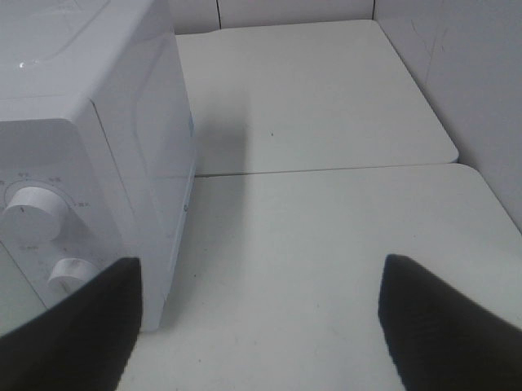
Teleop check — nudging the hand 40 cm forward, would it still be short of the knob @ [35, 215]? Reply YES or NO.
NO

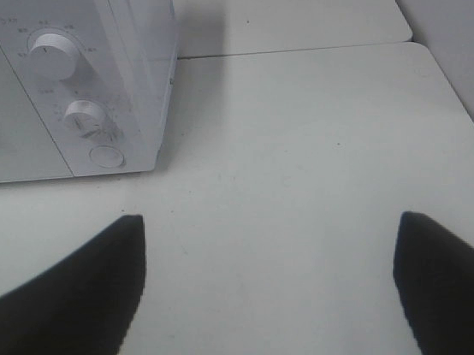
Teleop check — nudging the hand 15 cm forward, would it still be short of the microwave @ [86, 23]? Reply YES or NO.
YES

